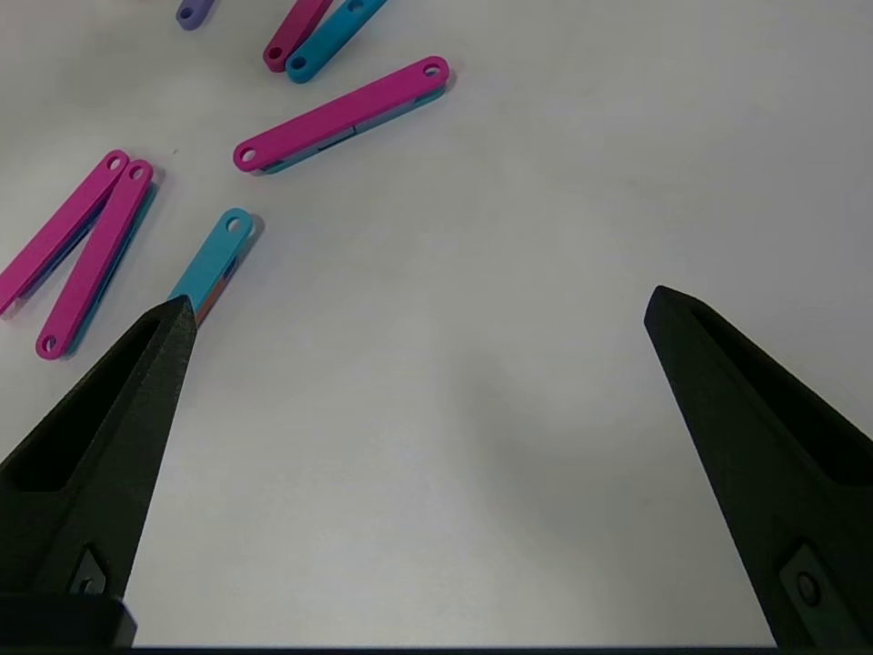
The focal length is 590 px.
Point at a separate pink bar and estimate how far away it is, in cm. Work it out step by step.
Pixel: (421, 78)
Edge pixels: (236, 163), (447, 66)
Size in the image = √((447 − 236)² + (163 − 66)²) = 232 px
Actual size ≈ 12.8 cm
Distance = focal length × actual size / size in the image = 590 × 12.8 / 232 = 32.6 cm
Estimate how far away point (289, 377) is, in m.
0.298
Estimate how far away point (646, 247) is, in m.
0.274
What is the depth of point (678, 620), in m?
0.223
